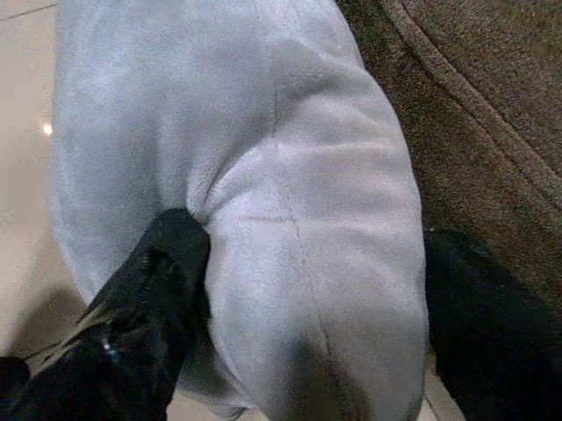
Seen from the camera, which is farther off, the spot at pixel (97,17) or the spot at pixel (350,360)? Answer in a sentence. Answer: The spot at pixel (97,17) is more distant.
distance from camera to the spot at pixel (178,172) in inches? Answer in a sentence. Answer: I'd estimate 3.6 inches.
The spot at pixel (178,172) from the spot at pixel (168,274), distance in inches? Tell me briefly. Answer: Roughly 1.2 inches.
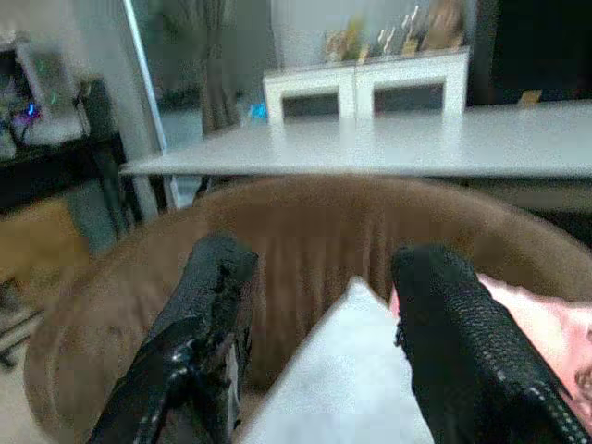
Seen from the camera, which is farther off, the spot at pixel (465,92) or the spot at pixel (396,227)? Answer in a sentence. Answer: The spot at pixel (465,92) is more distant.
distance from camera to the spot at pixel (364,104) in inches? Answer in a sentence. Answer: I'd estimate 51.3 inches.
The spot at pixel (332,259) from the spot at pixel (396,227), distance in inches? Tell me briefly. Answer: Roughly 4.4 inches.
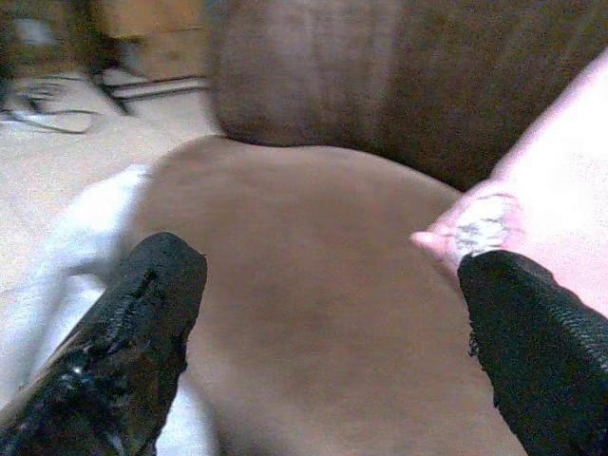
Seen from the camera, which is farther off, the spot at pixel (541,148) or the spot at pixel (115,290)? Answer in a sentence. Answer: The spot at pixel (541,148) is more distant.
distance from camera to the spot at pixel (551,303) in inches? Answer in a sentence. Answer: I'd estimate 2.8 inches.
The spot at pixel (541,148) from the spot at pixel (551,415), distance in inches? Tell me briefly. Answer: Roughly 16.0 inches.
